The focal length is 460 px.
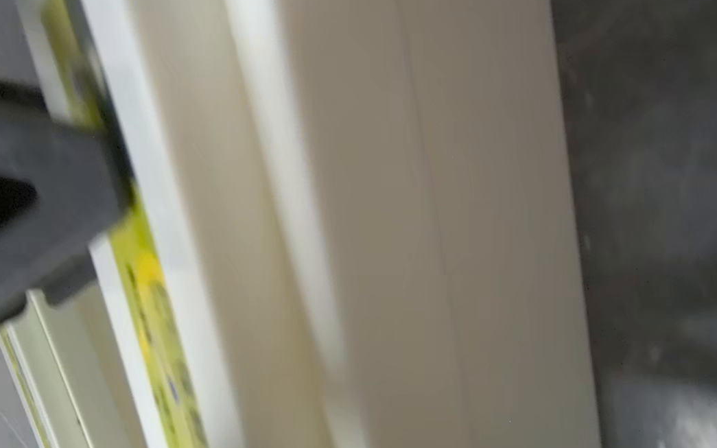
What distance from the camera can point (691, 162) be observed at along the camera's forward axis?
10.2 cm

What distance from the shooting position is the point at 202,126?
2.68 inches

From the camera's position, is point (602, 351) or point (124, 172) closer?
point (124, 172)

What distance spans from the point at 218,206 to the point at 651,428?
0.390ft

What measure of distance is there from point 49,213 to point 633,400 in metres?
0.14

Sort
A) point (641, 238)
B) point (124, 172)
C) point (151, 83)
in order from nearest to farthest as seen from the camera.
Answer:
point (151, 83) < point (124, 172) < point (641, 238)

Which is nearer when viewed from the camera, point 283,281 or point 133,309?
point 283,281

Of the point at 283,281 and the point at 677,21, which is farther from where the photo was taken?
the point at 677,21

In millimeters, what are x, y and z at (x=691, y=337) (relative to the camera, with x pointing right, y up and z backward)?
(79, -25, -105)

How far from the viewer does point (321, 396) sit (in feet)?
0.24

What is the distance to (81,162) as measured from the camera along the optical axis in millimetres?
89

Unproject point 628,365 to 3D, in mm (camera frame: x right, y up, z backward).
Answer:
(71, -35, -116)

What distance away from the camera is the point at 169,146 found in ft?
0.22

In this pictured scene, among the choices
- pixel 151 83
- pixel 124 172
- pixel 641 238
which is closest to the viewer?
pixel 151 83

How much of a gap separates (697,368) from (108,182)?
0.13 meters

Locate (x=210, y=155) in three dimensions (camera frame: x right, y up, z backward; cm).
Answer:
(-2.1, 0.9, -6.8)

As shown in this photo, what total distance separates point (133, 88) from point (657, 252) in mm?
113

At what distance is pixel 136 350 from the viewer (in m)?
0.11

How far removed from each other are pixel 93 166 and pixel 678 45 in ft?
0.39

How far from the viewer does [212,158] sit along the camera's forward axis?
0.07 meters

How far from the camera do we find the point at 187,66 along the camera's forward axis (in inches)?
2.65

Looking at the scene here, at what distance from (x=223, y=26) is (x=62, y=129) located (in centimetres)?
4.2

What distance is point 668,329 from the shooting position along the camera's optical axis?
0.11 meters
